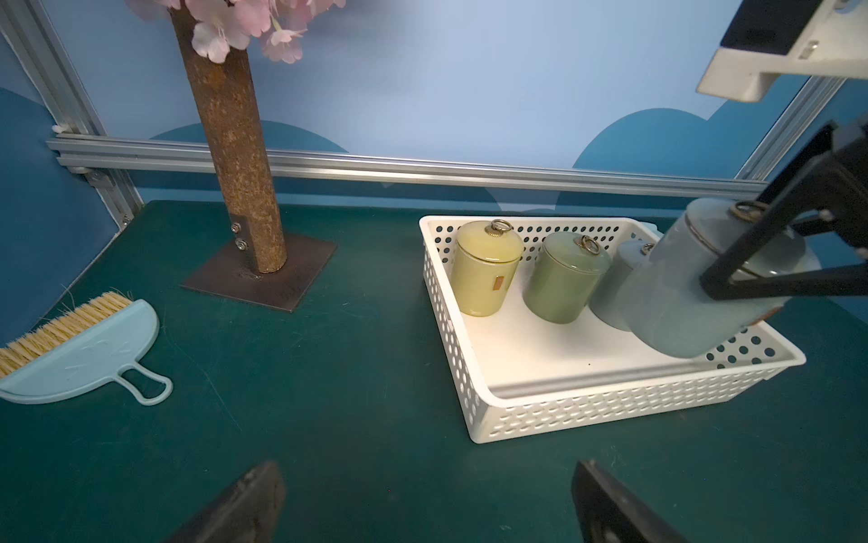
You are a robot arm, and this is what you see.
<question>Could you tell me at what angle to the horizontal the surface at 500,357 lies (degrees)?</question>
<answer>approximately 1 deg</answer>
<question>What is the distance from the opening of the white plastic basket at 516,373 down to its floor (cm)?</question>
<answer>approximately 8.0 cm</answer>
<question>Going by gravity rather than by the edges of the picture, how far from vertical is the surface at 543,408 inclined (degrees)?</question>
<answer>approximately 4 deg</answer>
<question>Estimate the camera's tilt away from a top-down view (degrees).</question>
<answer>approximately 52 deg</answer>
